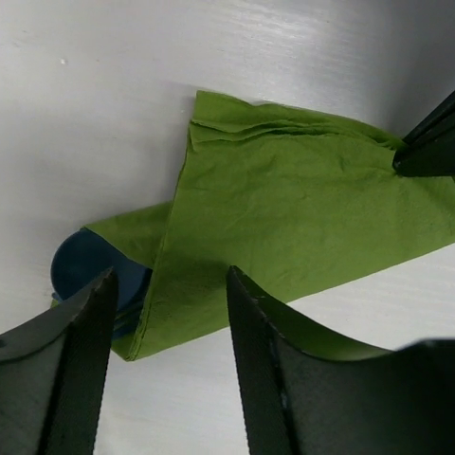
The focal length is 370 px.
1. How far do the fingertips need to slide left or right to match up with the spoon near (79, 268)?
It's 4.1 centimeters left.
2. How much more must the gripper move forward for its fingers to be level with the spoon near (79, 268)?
Around 1.2 centimeters to go.
